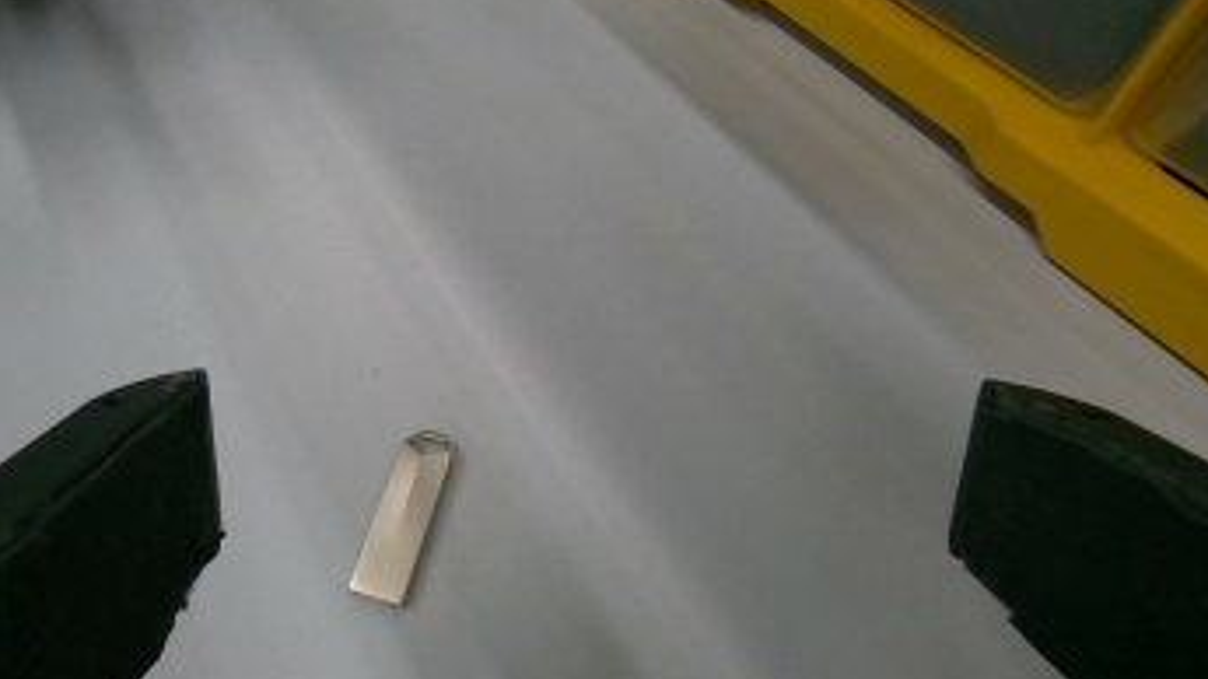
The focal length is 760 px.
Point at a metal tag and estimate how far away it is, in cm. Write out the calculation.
Pixel: (404, 516)
Opposite edges: (375, 600), (432, 430)
Span in the image = √((432 - 375)² + (600 - 430)²) = 179 px
Actual span ≈ 3.9 cm
Distance from the camera = focal length × actual span / span in the image = 760 × 3.9 / 179 = 16.6 cm
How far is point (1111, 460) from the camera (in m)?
0.071
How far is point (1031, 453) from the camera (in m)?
0.079
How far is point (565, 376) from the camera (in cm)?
18.4
